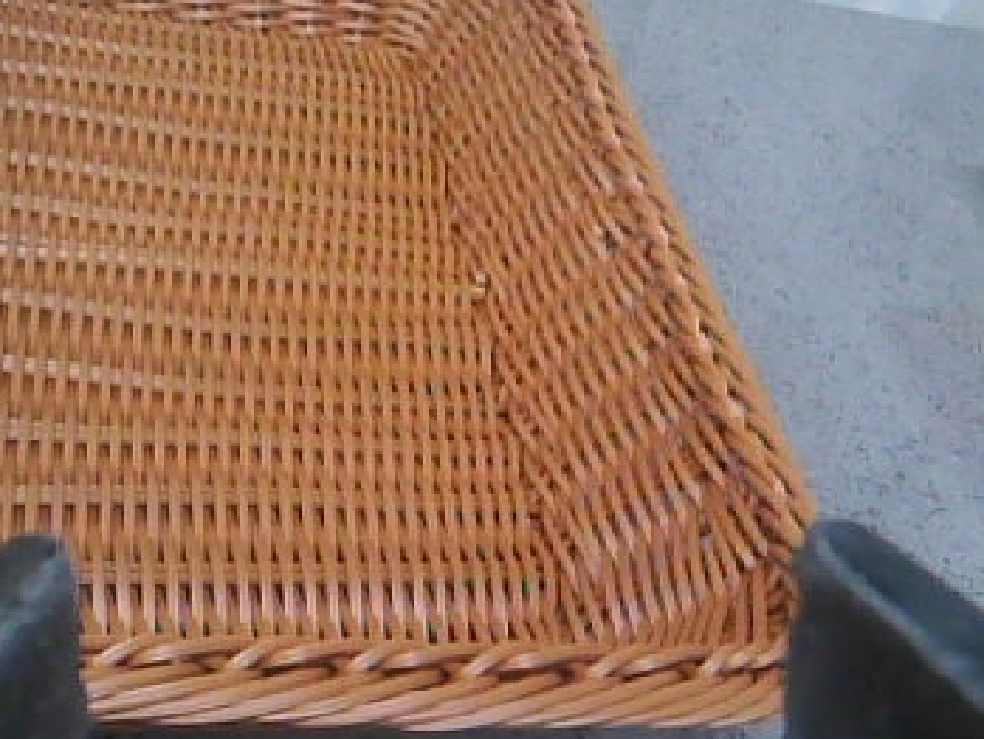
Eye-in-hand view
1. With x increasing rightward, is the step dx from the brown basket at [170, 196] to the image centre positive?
yes
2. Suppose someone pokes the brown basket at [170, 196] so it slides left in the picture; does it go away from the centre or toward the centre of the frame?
away from the centre
